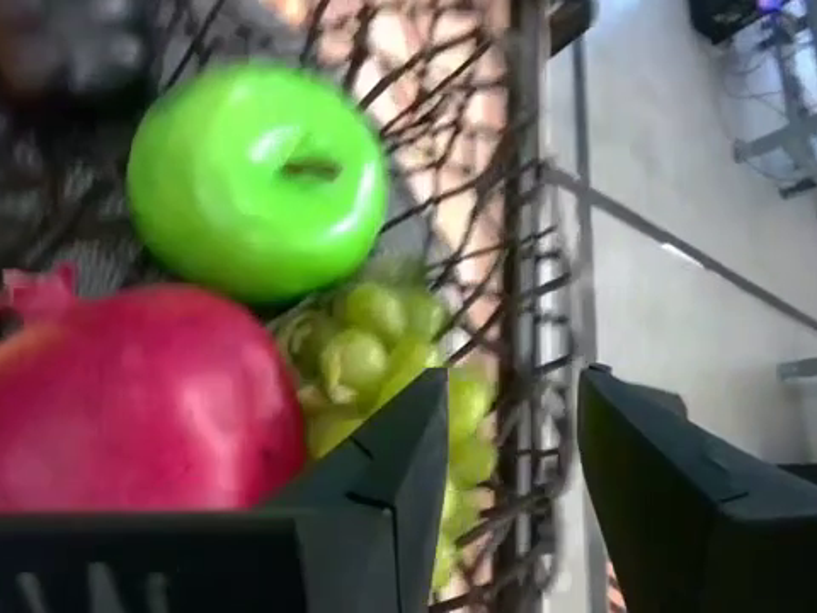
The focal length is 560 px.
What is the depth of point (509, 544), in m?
0.269
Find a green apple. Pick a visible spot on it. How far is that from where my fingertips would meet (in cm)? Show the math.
Where the fingertips would meet: at (528, 394), depth ~ 10.9 cm
Green apple: at (259, 177), depth ~ 16.0 cm
Ahead = object depth - fingertip depth = 16.0 - 10.9 = 5.1 cm
Right of the fingertips ~ -7.3 cm
Down from the fingertips ~ -5.4 cm
Total distance = sqrt(ahead**2 + right**2 + down**2) = sqrt(5.1**2 + (-7.3)**2 + (-5.4)**2) = 10.4 cm
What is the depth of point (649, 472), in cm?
7.3
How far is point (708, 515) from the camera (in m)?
0.059
